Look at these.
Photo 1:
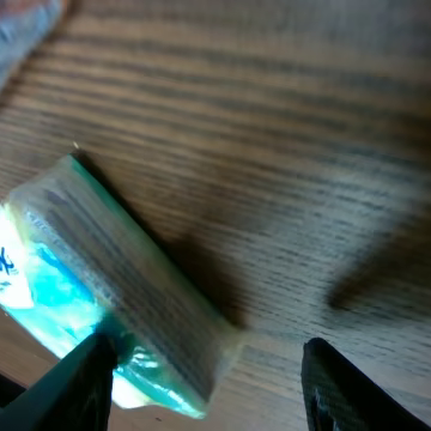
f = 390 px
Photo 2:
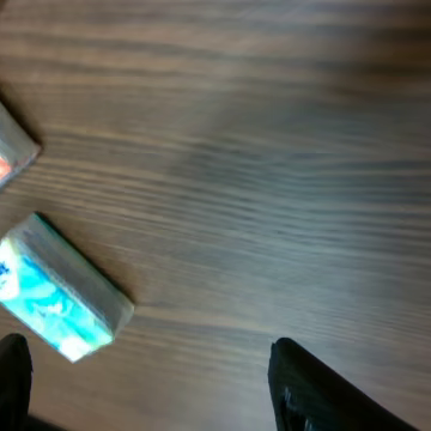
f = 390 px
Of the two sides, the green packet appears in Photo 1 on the left.
